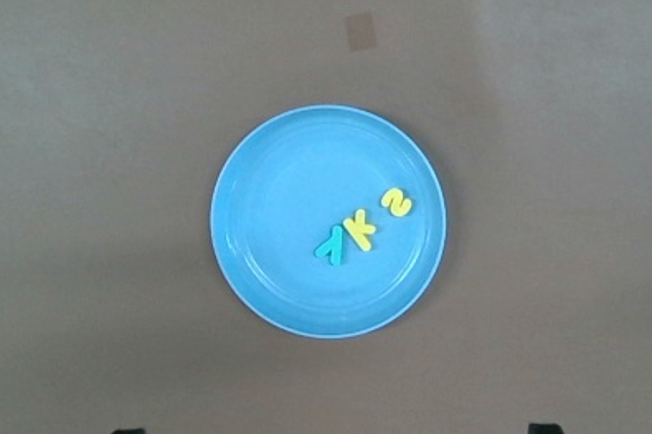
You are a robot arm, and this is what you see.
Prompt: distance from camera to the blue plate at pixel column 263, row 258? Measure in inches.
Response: 21.8 in

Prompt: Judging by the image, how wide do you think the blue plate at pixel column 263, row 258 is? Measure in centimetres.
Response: 19.9 cm

